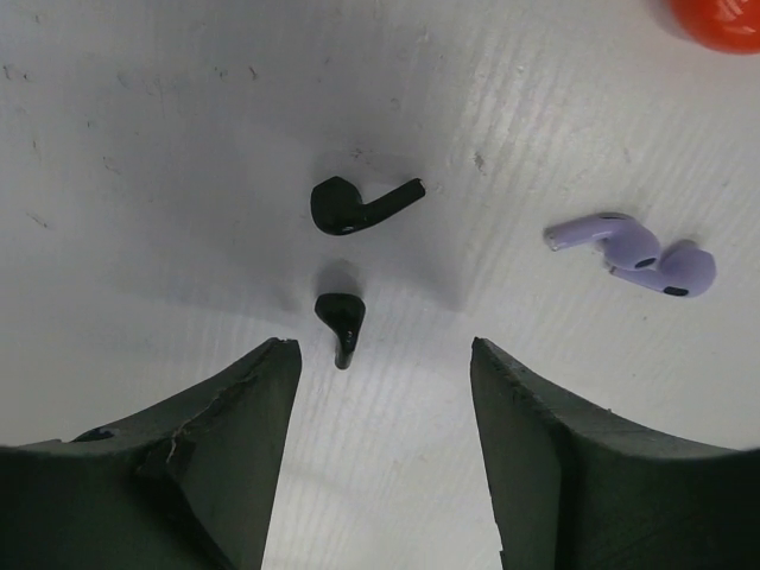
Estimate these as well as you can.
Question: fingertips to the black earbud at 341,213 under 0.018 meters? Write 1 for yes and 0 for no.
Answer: 0

